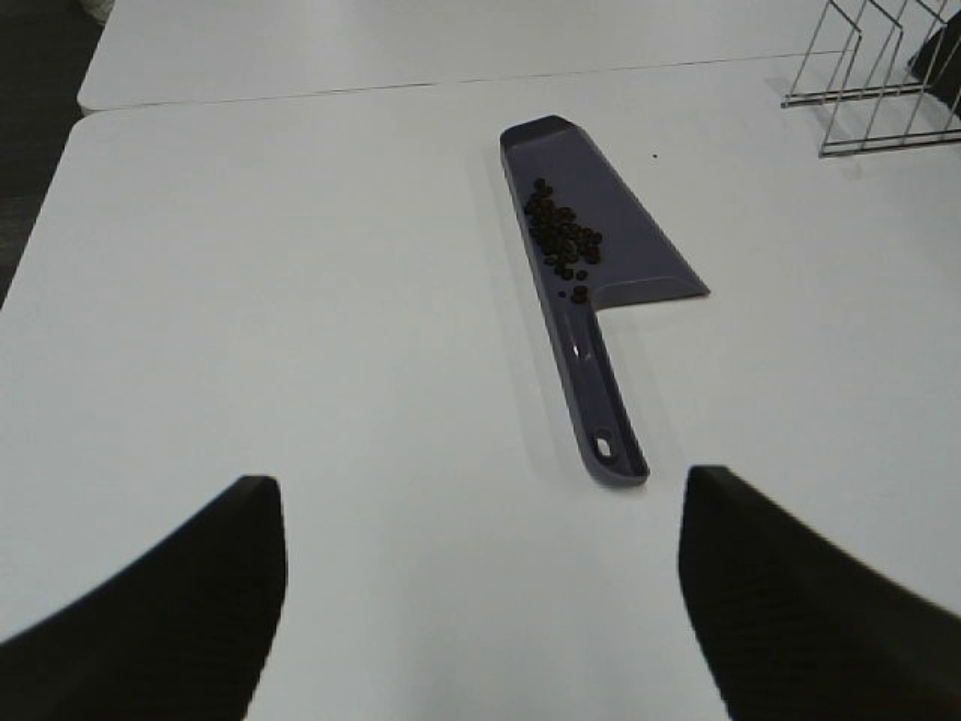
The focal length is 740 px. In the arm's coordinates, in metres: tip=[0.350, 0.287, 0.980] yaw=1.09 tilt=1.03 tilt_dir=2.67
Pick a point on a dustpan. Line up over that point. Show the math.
Dustpan: at (631, 257)
Going straight down, the gripper lands: below the image
Error right in the image: about 0.115 m
Error up in the image: about 0.320 m
Image right, in the arm's axes = (cos(yaw), sin(yaw)) = (cos(1.09), sin(1.09)) = (0.462, 0.887)
Image up, in the arm's axes = (-sin(yaw), cos(yaw)) = (-0.887, 0.462)
Move = error right * image right + error up * image up = 0.115 * (0.462, 0.887) + 0.320 * (-0.887, 0.462) = (-0.231, 0.250) m
New position = tip + move = (0.350, 0.287) + (-0.231, 0.250) = (0.119, 0.537) m
Length of the move = sqrt((-0.231)^2 + 0.250^2) = 0.340 m
Lined up to begin with (within 0.02 m)? 0.340 >= 0.02, so no
